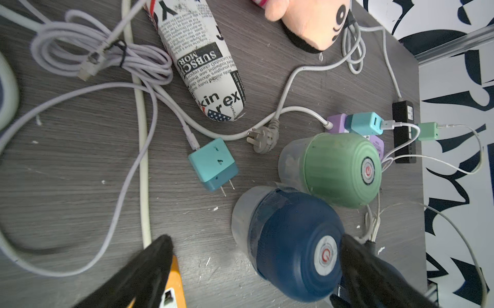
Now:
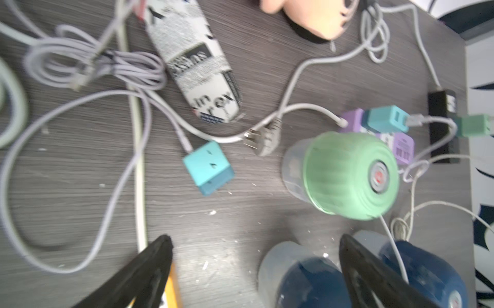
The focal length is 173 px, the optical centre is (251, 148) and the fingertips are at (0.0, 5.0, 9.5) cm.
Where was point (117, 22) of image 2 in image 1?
[132, 12]
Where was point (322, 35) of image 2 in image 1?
[316, 46]
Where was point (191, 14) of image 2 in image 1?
[202, 13]
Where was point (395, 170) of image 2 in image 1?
[379, 165]
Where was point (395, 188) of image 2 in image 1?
[378, 180]
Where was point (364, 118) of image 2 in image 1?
[347, 122]
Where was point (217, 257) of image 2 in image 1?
[219, 252]
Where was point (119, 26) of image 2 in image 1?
[130, 17]
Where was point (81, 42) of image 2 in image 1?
[93, 29]
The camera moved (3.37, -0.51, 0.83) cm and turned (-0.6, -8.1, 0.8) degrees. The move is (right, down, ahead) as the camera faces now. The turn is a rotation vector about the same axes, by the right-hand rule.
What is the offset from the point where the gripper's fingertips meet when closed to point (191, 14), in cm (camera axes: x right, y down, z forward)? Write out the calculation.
In image 1: (202, 13)
Lens distortion: small
Corrected for the turn = (202, 13) rotated by (0.6, 8.1, -0.8) degrees = (225, 15)
Disparity in x = 225 − 191 = 34 px
Pixels from centre = 225 − 251 = -26 px
Depth = (focal length × move right − pixels from centre × move ahead) / disparity = (173 × 3.37 − (-26) × 0.83) / 34 = (583.01 − (-21.58)) / 34 = 604.59 / 34 = 17.8 cm
Right of the camera ≈ -6.3 cm
Down from the camera ≈ -13.0 cm
Offset = (right, down, depth) − fingertips = (-6.3, -13.0, 17.8) − (0.0, 5.0, 9.5) = (-6.3, -18.0, 8.3) cm
Between the fingers? no
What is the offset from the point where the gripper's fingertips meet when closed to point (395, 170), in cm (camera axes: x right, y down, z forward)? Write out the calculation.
In image 1: (379, 165)
Lens distortion: small
Corrected for the turn = (379, 165) rotated by (0.6, 8.1, -0.8) degrees = (422, 163)
Disparity in x = 422 − 395 = 27 px
Pixels from centre = 422 − 251 = 171 px
Depth = (focal length × move right − pixels from centre × move ahead) / disparity = (173 × 3.37 − 171 × 0.83) / 27 = (583.01 − 141.93) / 27 = 441.08 / 27 = 16.3 cm
Right of the camera = (x − centre x) × depth / focal length = (395 − 251) × 16.3 / 173 = 13.6 cm
Down from the camera = (y − centre y) × depth / focal length = (170 − 148) × 16.3 / 173 = 2.1 cm
Offset = (right, down, depth) − fingertips = (13.6, 2.1, 16.3) − (0.0, 5.0, 9.5) = (13.6, -2.9, 6.8) cm
Between the fingers? no
